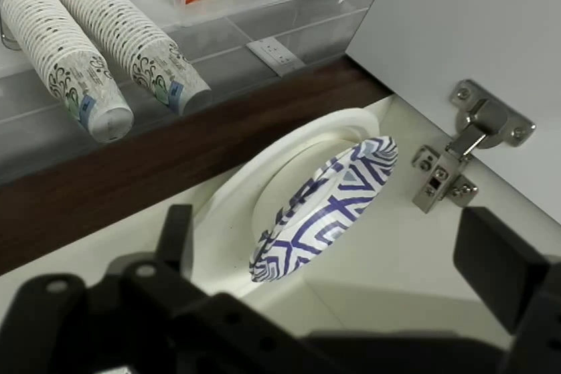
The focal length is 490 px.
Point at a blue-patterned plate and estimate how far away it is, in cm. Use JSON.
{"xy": [294, 246], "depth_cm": 43.0}
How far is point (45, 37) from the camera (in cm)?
68.6
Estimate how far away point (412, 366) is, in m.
0.09
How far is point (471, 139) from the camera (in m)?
0.34
